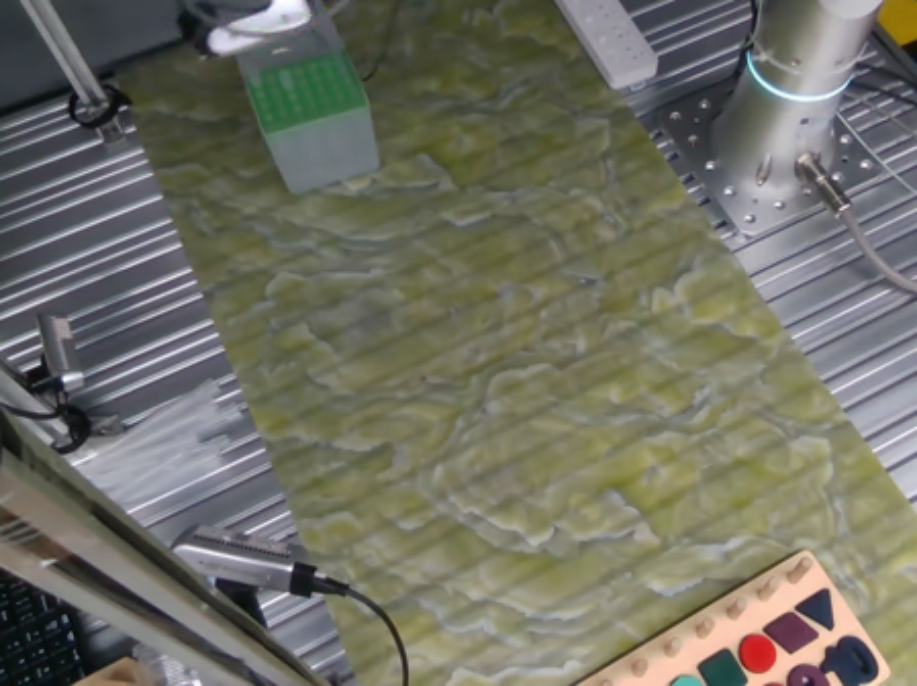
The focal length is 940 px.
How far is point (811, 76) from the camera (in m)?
1.04
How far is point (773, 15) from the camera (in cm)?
101.4
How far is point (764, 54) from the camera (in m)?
1.06
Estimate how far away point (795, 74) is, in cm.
104.6
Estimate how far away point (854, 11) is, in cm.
96.3
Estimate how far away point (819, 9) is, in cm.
96.0
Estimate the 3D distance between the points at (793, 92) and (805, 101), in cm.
2.0
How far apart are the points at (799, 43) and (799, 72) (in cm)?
4.0
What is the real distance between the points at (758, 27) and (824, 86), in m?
0.10
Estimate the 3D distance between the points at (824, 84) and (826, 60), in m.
0.04
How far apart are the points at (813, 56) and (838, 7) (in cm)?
7.2
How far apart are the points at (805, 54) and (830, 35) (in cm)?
3.5
